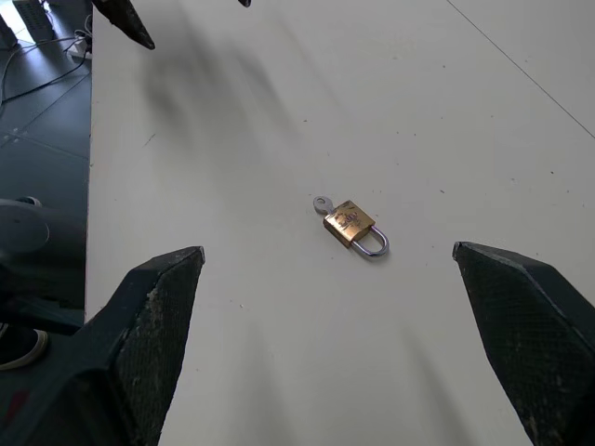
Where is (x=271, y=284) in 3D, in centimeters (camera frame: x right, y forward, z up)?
(-1.2, 21.2, -3.6)

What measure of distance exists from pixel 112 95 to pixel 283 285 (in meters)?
0.22

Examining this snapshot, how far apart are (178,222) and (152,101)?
0.13 m

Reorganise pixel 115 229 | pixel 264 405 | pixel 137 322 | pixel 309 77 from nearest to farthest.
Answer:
pixel 137 322 → pixel 264 405 → pixel 115 229 → pixel 309 77

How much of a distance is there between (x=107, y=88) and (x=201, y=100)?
81mm

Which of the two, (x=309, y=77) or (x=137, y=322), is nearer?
(x=137, y=322)

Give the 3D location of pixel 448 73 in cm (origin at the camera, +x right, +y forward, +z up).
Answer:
(14.5, 33.6, 13.7)

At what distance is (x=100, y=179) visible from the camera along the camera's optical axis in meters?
0.25

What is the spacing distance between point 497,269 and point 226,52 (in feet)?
1.07

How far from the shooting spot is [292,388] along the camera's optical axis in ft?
0.59

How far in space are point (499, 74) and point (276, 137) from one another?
0.23 m

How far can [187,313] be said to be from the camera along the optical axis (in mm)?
90

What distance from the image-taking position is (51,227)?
0.36 meters

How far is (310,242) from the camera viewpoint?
0.23 meters

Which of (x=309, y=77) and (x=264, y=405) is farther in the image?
(x=309, y=77)

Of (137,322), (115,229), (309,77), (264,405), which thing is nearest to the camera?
(137,322)

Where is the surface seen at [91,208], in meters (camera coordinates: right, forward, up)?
(-0.128, 0.232, 0.008)

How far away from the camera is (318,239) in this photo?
0.760ft

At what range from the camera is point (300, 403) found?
0.577ft

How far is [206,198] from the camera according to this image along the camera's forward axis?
0.806ft

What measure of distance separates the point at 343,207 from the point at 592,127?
24.2cm

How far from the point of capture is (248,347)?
0.19 m

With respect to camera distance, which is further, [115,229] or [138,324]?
[115,229]
